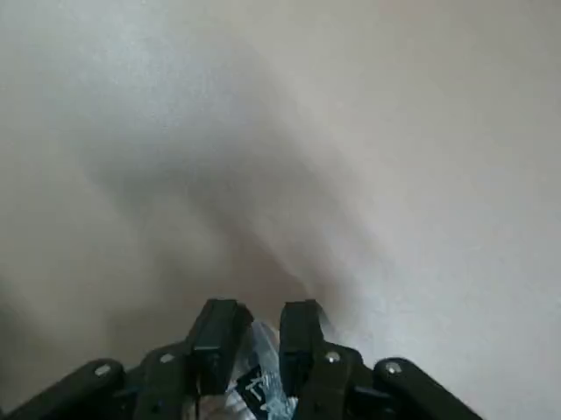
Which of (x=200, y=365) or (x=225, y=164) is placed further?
(x=225, y=164)

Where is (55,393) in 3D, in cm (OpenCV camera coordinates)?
(-5.7, 4.5, 8.4)

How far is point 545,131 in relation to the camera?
17.5 centimetres

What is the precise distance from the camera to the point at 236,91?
0.573 feet

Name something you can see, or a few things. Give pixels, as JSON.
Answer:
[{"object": "crinkly clear plastic packet", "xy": [259, 387]}]

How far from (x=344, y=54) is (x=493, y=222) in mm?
116

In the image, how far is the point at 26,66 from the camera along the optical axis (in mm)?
174

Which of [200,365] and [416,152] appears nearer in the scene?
[200,365]

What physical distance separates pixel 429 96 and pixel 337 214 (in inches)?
3.09

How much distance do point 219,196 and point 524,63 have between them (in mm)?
174

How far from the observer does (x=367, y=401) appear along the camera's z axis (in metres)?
0.091

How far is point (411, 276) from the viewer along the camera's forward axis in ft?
0.564

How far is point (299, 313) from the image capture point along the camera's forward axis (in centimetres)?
13.0

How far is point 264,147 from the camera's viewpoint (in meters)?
0.174

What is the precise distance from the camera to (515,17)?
0.177 meters

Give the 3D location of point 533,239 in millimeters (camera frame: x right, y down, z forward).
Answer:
(129, 13, 173)

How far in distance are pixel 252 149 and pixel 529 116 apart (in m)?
0.145
